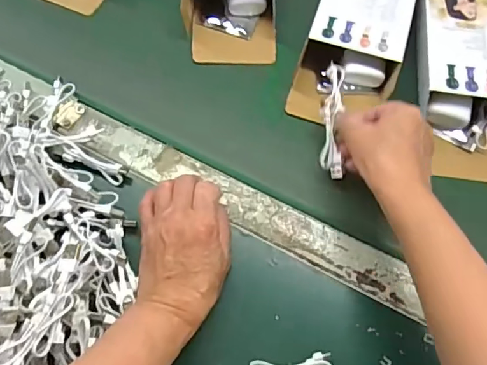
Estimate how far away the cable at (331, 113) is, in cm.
46.7
